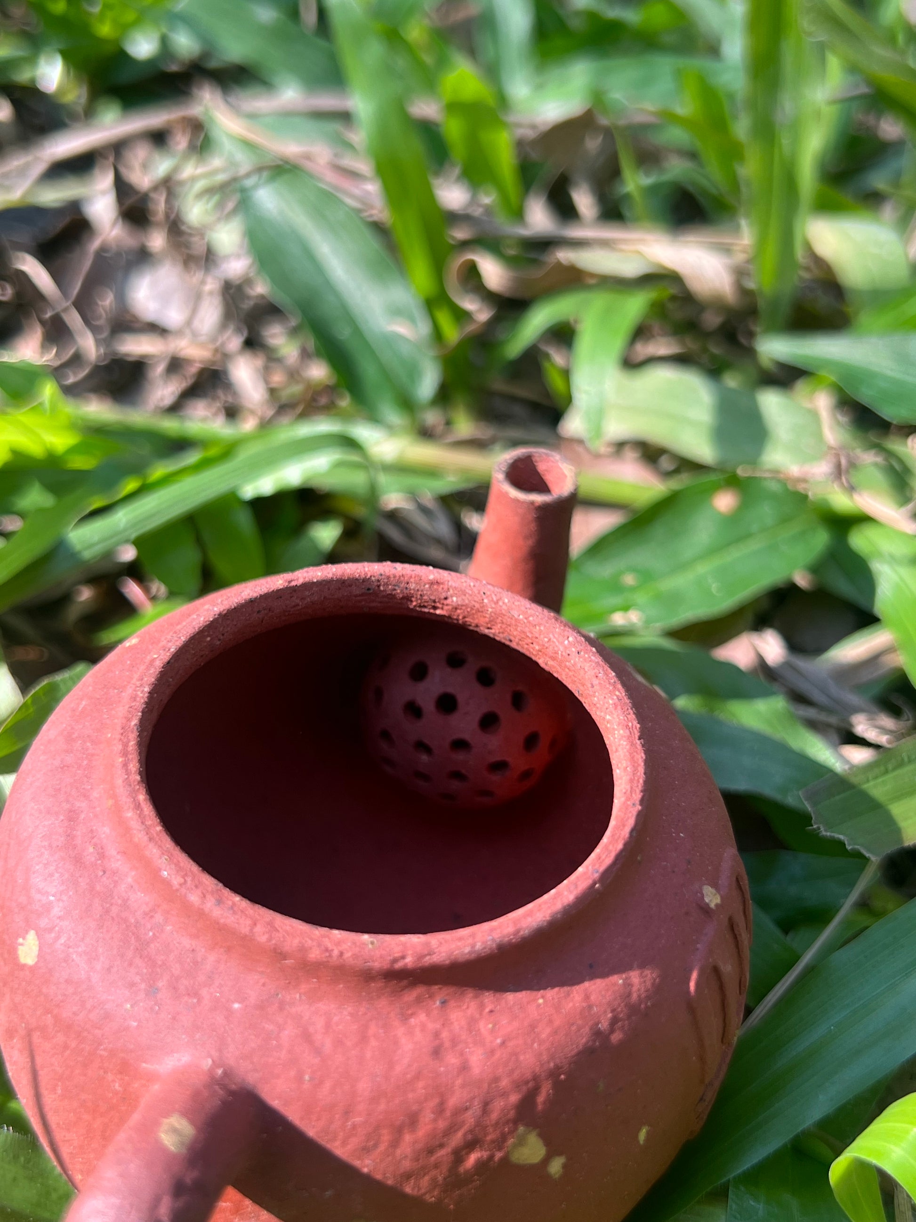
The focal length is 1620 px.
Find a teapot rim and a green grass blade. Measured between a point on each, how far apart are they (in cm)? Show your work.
Teapot rim: pixel (369, 595), depth ≈ 16.0 cm
Green grass blade: pixel (342, 288), depth ≈ 24.2 cm
Gap in the image plane ≈ 4.7 cm
Depth gap = 24.2 - 16.0 = 8.2 cm
Straight-line distance = sqrt(gap in the image plane^2 + depth gap^2) = sqrt(4.7^2 + 8.2^2) = 9.5 cm
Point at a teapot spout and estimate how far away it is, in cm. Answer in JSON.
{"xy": [528, 527], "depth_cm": 16.7}
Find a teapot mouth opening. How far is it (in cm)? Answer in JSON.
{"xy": [333, 803], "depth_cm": 19.0}
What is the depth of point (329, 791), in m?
0.190
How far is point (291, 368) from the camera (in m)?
0.265
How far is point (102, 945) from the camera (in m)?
0.137
